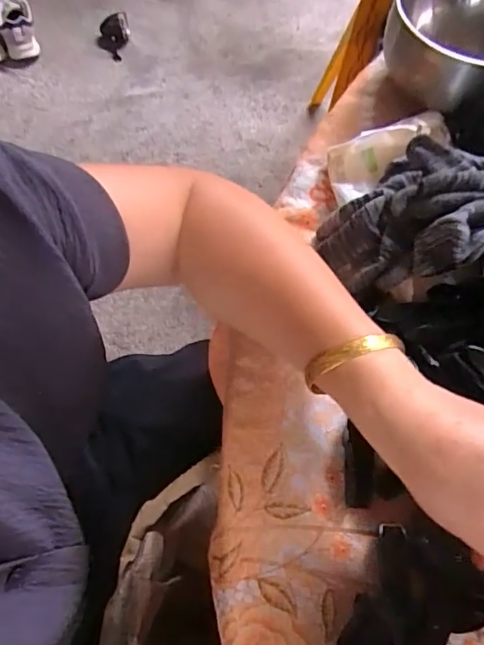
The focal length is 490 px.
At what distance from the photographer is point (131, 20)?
1408mm

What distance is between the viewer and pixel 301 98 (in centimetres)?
143.2

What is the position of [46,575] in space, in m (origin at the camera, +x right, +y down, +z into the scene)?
(-0.128, 0.165, 0.311)

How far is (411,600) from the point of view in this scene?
27.4cm

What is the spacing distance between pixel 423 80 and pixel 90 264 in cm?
28.5

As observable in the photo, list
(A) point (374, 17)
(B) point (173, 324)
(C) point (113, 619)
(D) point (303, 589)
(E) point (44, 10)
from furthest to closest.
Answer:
(E) point (44, 10) → (B) point (173, 324) → (A) point (374, 17) → (C) point (113, 619) → (D) point (303, 589)

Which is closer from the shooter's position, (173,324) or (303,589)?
(303,589)

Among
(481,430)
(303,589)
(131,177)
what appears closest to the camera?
(481,430)

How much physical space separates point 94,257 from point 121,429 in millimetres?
282

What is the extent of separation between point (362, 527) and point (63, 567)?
202mm

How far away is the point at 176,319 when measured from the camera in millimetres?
1152

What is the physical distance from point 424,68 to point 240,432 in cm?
29.6

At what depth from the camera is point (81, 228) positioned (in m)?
0.27

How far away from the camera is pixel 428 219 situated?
31.8 cm

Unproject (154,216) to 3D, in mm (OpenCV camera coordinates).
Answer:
(-58, -69, 321)

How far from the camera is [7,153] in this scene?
0.24 meters

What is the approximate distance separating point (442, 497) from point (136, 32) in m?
1.55

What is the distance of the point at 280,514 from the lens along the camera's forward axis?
29.5 cm

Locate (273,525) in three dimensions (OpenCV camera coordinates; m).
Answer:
(0.018, 0.122, 0.292)

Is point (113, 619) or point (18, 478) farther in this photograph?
point (113, 619)

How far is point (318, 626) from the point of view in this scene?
274 mm

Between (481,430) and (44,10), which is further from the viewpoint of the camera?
(44,10)

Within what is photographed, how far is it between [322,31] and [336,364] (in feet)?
5.30
